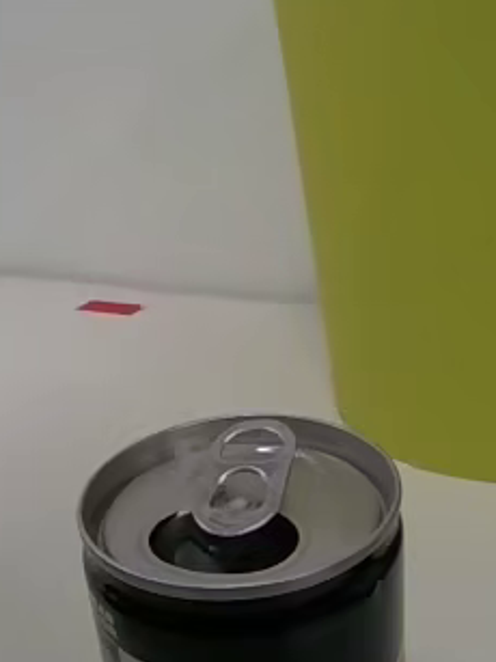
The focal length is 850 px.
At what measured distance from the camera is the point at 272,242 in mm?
534

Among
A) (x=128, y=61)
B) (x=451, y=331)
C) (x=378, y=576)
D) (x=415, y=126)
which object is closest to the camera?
(x=378, y=576)

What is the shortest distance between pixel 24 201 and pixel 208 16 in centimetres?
20.0

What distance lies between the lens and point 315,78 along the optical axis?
30.3 cm

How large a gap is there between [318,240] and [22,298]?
31.4 cm

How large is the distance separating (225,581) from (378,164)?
0.205 m

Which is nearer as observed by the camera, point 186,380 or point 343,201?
point 343,201

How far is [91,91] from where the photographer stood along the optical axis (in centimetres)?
54.8

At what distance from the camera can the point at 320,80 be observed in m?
0.302

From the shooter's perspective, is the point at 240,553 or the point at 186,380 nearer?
the point at 240,553

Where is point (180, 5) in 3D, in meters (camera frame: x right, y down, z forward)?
(-0.039, -0.187, 0.498)

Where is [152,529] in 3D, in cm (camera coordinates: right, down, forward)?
(-1.5, 3.1, 13.3)

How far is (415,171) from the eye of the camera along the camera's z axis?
286mm

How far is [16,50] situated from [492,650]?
0.477 metres

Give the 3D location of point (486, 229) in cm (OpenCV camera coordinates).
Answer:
(7.9, -3.3, 28.4)

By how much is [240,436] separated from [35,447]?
25.2 cm

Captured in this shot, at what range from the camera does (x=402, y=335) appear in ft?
1.043

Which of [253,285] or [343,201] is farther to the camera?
[253,285]

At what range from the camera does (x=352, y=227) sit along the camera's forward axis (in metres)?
0.316

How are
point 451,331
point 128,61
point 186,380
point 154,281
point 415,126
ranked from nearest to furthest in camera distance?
point 415,126
point 451,331
point 186,380
point 128,61
point 154,281

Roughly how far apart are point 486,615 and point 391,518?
0.150 metres

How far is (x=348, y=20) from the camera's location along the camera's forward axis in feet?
0.912

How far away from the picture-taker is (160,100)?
20.83 inches
